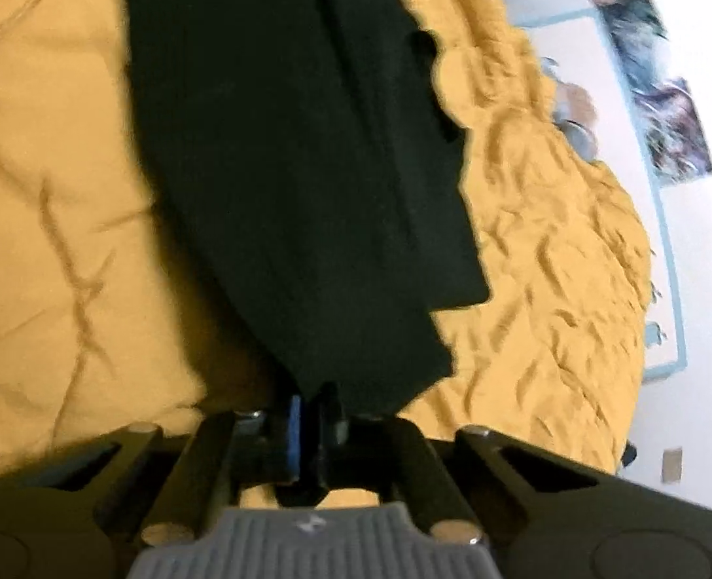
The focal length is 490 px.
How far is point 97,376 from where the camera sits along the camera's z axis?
0.14m

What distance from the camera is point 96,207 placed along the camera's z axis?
0.470ft

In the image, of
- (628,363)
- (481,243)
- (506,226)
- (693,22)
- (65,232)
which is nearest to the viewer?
(65,232)

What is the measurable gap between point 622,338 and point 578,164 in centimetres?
52.7

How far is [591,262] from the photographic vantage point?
2.828ft

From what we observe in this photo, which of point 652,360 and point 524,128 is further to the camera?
point 652,360

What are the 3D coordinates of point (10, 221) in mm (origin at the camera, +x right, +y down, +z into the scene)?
(-101, -20, 117)

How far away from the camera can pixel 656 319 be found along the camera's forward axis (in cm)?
176.9

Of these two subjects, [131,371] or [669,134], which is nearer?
[131,371]

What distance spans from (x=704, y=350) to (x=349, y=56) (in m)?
2.08

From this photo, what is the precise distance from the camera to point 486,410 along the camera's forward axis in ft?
1.52

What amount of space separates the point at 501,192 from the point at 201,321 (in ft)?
2.10

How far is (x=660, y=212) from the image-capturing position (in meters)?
1.73

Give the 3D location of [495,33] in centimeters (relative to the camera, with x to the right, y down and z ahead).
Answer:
(28.9, -50.6, 86.2)

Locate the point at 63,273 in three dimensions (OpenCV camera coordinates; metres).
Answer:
(-0.090, -0.005, 0.132)

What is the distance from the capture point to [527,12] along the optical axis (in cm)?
184.6

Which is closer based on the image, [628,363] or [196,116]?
[196,116]

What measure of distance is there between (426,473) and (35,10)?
0.588ft

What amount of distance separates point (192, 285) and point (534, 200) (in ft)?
2.36

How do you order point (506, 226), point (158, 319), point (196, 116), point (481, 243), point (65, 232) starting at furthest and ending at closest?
point (506, 226)
point (481, 243)
point (196, 116)
point (158, 319)
point (65, 232)

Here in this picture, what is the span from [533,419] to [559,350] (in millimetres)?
184

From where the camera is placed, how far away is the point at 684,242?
5.604ft

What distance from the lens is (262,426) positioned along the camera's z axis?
10.1 cm
